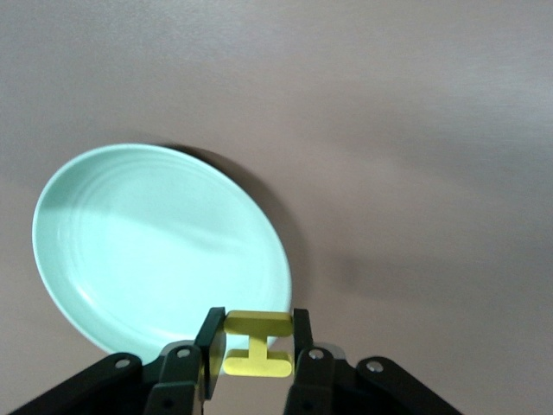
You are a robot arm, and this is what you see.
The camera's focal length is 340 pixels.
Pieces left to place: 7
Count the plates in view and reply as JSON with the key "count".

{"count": 1}

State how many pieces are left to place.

7 pieces

closer to camera: the spot at (95, 371) or the spot at (530, 80)?

spot at (95, 371)

How far off is the spot at (130, 202) from whoever took this picture? (Unit: metres) Just the number.

0.254

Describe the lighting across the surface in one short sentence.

The lighting is uneven, with soft shadows falling across parts of the surface.

Has the mint green plate located at (155, 252) got more than 0.14 m of space between it and the camera? True or false?

True

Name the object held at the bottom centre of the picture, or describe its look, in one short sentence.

It is a small yellow piece shaped like a capital letter I.

Give the 3D distance separating the mint green plate located at (155, 252) and the spot at (493, 124). (Unit: metres) Just the number.

0.255

